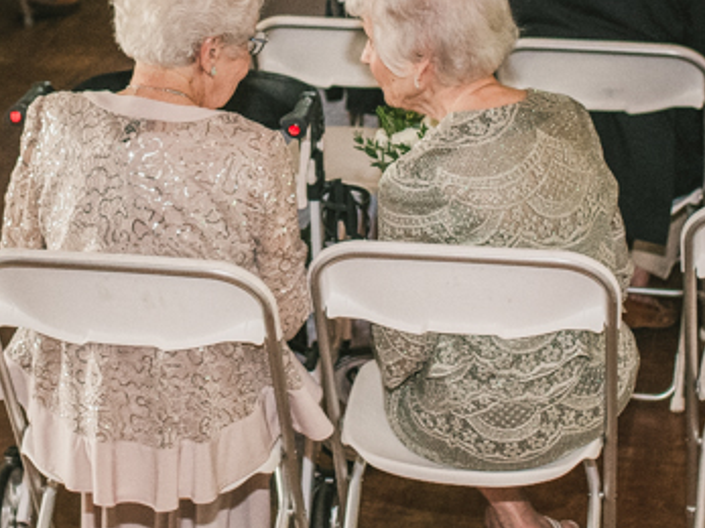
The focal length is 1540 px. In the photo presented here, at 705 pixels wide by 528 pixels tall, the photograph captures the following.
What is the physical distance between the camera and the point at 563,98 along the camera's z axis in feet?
8.79

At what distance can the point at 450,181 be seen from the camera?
8.31 feet

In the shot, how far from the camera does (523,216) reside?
253cm

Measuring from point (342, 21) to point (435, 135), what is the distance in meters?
1.15

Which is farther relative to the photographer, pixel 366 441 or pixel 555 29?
pixel 555 29

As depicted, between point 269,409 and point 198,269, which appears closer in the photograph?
point 198,269

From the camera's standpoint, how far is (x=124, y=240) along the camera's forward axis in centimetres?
253

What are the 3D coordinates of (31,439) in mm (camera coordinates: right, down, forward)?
(-566, 309, 2721)

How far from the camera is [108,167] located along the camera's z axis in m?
2.50

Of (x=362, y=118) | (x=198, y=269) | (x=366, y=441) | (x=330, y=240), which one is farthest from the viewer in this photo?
(x=362, y=118)

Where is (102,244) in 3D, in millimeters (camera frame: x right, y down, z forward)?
(-414, -32, 2538)

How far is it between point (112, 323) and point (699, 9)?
1.91 meters

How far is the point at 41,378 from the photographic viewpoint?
8.75 ft

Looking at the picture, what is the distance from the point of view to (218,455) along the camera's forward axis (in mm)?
2650

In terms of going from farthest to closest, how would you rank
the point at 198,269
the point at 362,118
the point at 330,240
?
the point at 362,118 > the point at 330,240 > the point at 198,269

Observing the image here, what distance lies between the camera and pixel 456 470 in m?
2.61

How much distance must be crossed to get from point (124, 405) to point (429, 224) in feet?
1.95

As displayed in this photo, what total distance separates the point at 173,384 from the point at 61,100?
51cm

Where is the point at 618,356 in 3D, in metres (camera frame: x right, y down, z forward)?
(0.45, 0.15, 2.63)

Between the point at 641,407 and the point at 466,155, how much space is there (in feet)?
4.70

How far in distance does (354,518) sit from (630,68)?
50.4 inches

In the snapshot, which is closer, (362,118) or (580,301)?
(580,301)

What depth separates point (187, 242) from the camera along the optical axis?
99.6 inches
